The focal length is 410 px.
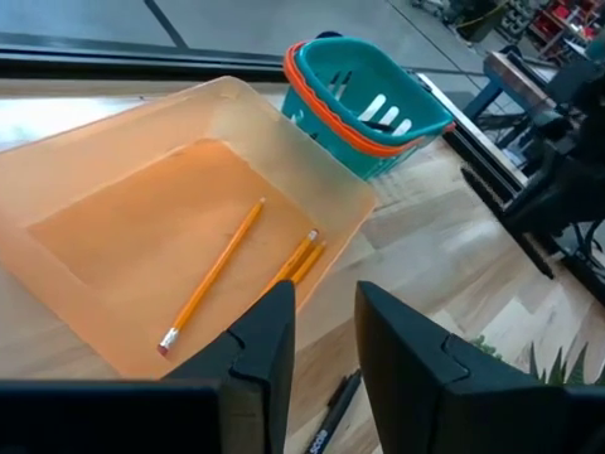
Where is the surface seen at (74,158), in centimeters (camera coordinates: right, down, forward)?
(-15.4, -4.6, 27.2)

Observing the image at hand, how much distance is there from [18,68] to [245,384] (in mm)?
402

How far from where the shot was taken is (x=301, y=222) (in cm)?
40.9

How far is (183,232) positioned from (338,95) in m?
0.354

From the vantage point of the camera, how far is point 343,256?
0.412m

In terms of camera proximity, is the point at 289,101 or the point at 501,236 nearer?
the point at 289,101

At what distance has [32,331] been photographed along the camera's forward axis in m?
0.234

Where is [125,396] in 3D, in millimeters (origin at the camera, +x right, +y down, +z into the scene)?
(-15, 15, 35)

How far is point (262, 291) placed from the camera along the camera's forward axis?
33.5cm

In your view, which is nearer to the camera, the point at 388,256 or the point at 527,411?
the point at 527,411

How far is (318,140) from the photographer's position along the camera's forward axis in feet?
1.448

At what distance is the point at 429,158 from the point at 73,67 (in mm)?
508

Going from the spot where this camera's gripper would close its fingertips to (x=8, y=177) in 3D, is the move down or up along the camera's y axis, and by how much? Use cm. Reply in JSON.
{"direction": "up", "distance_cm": 4.9}

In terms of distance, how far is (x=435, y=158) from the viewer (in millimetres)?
673

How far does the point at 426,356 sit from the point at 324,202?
0.345 m

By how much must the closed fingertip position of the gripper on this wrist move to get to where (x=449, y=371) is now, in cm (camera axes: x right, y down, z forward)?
(1.4, 0.2, -4.9)

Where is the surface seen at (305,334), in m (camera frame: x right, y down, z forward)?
(0.002, 0.087, 0.331)

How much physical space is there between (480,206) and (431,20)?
552.9 centimetres

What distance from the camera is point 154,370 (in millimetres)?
228

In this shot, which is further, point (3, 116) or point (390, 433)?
point (3, 116)

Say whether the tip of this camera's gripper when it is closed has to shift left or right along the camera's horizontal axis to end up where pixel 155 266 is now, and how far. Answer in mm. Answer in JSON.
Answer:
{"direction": "left", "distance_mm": 117}

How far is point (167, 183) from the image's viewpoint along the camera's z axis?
0.355 metres

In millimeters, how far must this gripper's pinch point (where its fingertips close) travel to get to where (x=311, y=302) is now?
250

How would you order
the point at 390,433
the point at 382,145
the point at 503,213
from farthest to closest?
the point at 503,213, the point at 382,145, the point at 390,433

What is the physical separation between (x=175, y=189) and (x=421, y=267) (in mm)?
280

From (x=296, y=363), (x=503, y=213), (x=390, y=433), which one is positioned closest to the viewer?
(x=390, y=433)

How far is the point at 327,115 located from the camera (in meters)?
0.407
